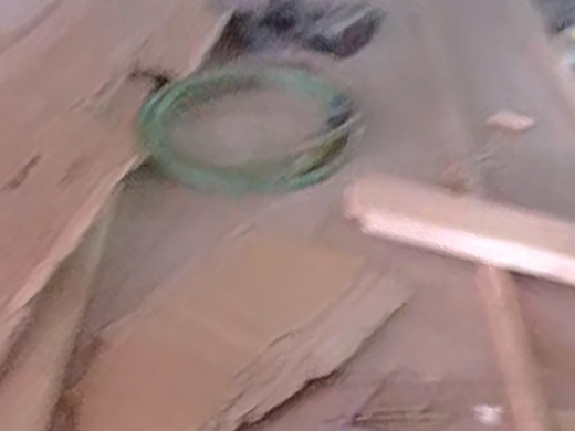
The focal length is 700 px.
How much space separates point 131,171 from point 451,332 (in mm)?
421

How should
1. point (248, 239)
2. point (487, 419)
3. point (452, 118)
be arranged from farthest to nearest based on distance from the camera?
point (452, 118), point (248, 239), point (487, 419)

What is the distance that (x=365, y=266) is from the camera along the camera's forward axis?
0.710 meters

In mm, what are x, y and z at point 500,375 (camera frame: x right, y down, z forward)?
(179, 134, 590)

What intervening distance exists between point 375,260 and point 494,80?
1.458 feet

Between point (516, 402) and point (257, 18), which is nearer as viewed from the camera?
point (516, 402)

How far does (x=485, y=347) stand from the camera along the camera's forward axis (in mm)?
614

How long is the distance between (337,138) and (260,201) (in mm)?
168

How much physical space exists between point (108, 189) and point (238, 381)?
1.078ft

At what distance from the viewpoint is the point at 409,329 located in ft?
2.091

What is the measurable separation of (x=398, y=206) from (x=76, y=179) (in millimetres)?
379

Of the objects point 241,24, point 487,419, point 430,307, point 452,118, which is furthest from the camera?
point 241,24

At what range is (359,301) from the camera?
2.226 feet

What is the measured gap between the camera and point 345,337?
0.639 metres

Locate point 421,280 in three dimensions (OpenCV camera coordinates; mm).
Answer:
(132, 63, 689)

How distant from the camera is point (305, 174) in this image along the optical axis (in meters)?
0.832

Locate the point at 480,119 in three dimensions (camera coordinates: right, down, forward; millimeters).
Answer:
(255, -126, 930)

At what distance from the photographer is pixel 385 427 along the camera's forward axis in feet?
1.821

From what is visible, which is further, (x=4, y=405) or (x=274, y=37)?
(x=274, y=37)

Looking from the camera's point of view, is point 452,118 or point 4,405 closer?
point 4,405

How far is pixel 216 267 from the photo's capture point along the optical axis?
739 millimetres

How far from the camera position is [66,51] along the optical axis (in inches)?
41.33

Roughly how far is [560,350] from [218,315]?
0.322 meters
